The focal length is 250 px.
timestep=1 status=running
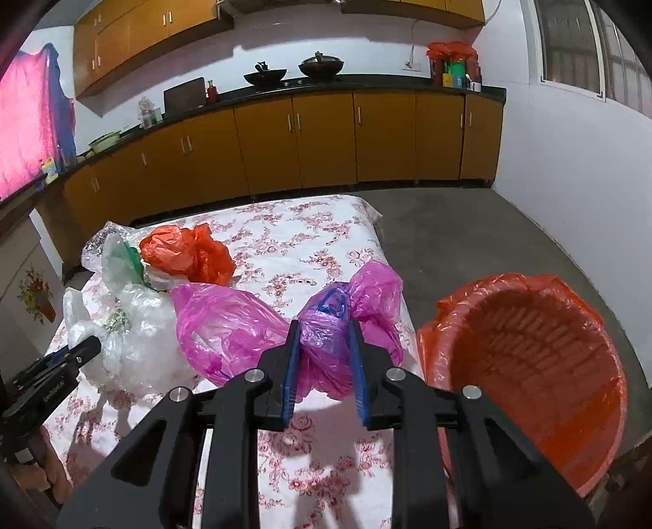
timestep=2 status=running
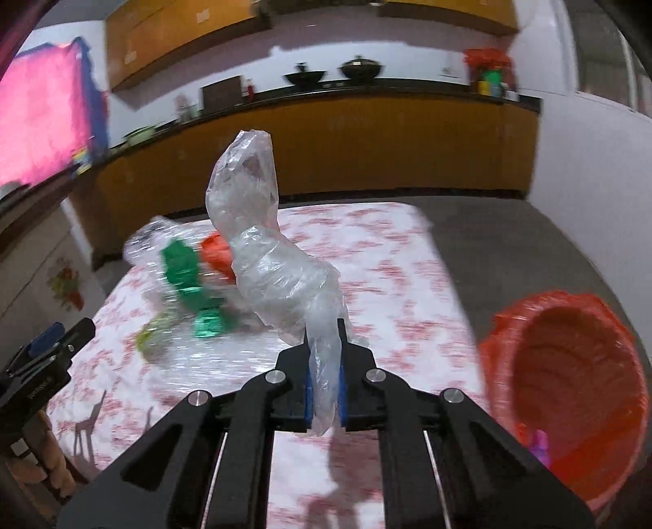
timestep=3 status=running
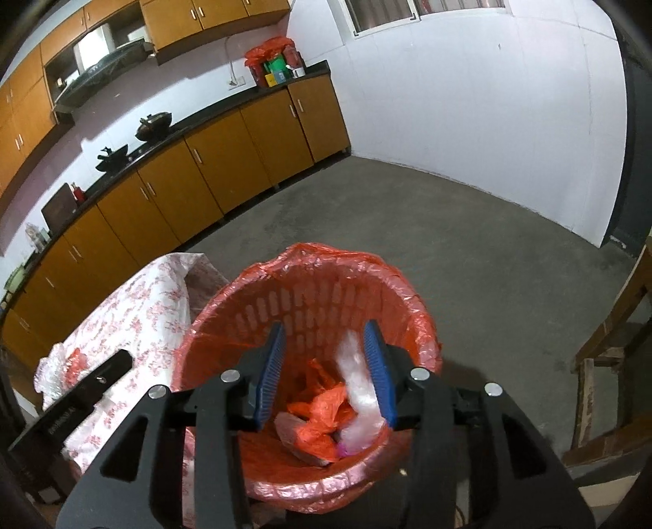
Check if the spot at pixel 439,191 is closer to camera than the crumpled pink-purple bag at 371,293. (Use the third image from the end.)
no

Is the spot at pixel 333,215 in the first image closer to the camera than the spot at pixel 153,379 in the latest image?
no

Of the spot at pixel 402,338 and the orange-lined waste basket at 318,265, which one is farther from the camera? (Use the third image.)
orange-lined waste basket at 318,265

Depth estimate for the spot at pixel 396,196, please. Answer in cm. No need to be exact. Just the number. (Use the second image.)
167

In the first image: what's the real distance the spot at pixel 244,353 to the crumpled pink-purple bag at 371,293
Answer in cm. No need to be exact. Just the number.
7

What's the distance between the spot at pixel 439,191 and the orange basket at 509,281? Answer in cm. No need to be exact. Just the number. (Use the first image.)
161

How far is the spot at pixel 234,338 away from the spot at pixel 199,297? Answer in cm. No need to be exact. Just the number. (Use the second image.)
6

